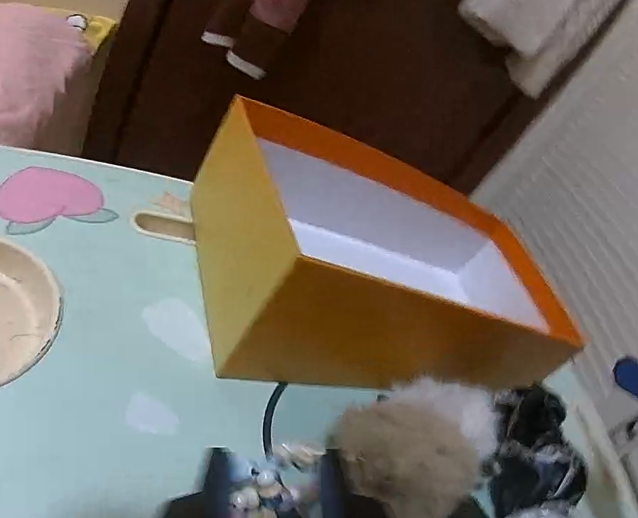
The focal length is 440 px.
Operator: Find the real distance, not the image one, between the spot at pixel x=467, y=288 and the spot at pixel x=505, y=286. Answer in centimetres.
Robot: ~3.8 cm.
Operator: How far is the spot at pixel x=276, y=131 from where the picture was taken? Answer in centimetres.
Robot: ~23.8 cm.
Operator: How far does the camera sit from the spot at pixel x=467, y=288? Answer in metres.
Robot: ~0.350 m.
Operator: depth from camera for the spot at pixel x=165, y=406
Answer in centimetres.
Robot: ~14.5 cm.
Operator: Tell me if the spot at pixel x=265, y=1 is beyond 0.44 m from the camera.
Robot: Yes.
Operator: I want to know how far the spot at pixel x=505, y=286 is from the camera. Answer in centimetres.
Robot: ~32.0 cm.
